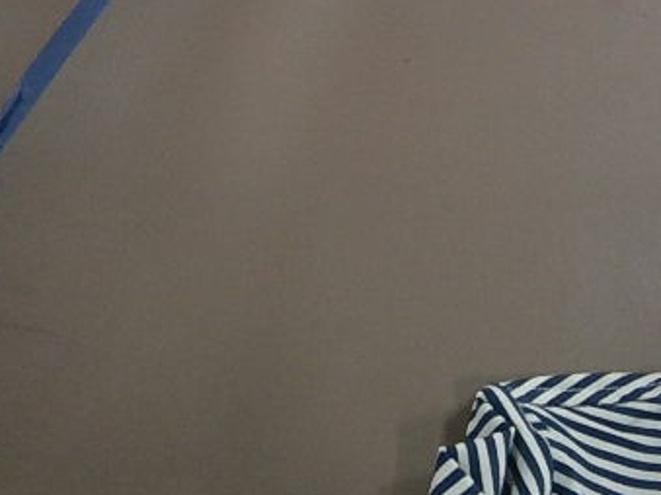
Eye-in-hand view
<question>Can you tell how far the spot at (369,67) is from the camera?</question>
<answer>Around 36.7 cm</answer>
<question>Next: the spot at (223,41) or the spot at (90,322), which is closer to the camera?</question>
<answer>The spot at (90,322)</answer>
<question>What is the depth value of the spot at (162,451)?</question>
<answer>Around 27.2 cm</answer>
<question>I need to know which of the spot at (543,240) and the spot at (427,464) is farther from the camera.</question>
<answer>The spot at (543,240)</answer>
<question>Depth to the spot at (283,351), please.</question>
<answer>Around 29.6 cm</answer>
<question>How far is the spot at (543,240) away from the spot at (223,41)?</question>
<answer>Around 14.6 cm</answer>
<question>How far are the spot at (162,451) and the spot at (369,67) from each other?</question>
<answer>Around 17.7 cm</answer>
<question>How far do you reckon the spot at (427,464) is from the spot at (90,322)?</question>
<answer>Around 11.5 cm</answer>
